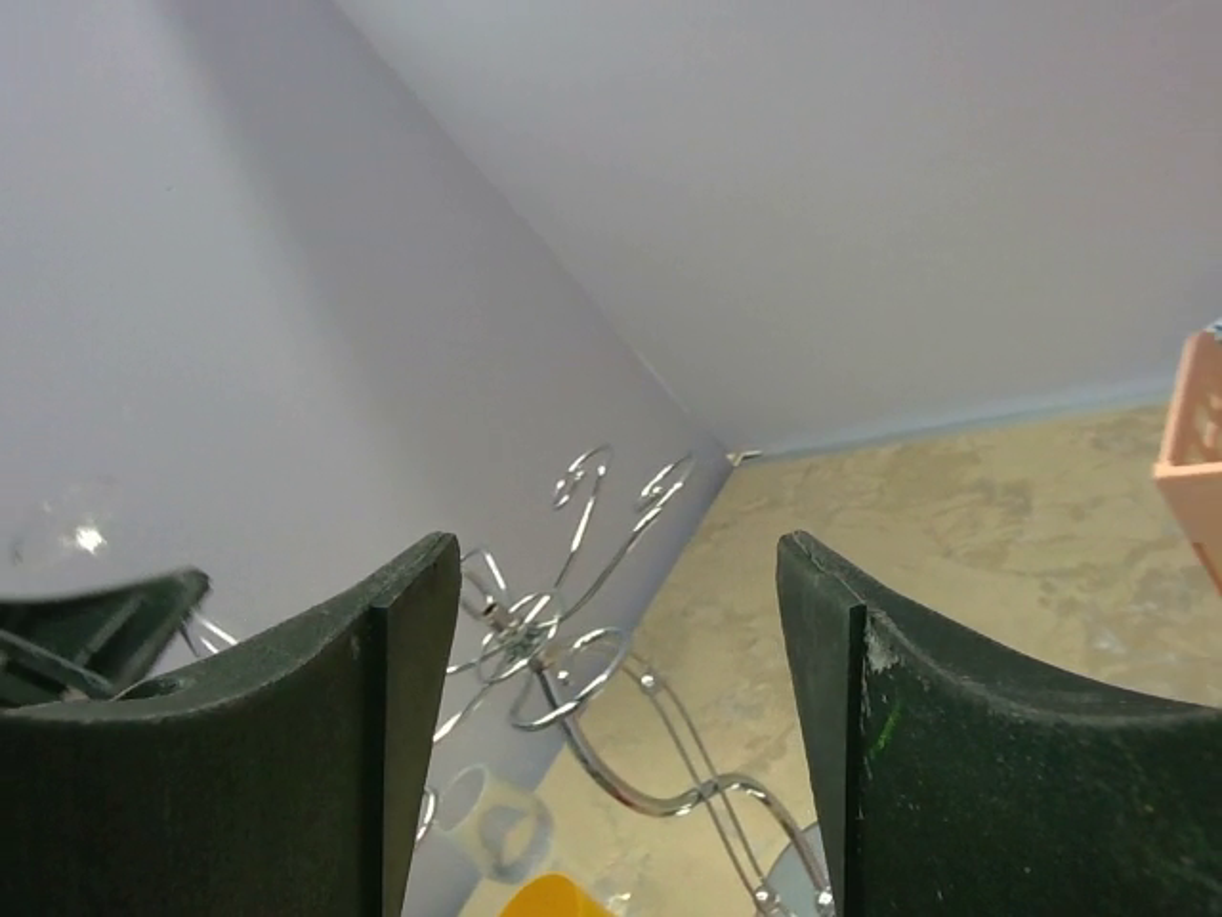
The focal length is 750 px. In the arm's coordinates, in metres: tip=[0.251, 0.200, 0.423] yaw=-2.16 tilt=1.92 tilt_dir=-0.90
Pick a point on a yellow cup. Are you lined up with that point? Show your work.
Yellow cup: at (562, 889)
Going straight down, the gripper lands: below the picture
Gap right in the picture ≈ -0.254 m
Gap up in the picture ≈ 0.182 m
Picture right, in the arm's axes = (cos(yaw), sin(yaw)) = (cos(-2.16), sin(-2.16)) = (-0.556, -0.831)
Picture up, in the arm's axes = (-sin(yaw), cos(yaw)) = (0.831, -0.556)
Move = gap right × picture right + gap up × picture up = -0.254 × (-0.556, -0.831) + 0.182 × (0.831, -0.556) = (0.292, 0.110) m
New position = tip + move = (0.251, 0.200) + (0.292, 0.110) = (0.543, 0.310) m
Length of the move = √(0.292² + 0.110²) = 0.312 m
Lined up (within 0.02 m)? 0.312 ≥ 0.02, so no
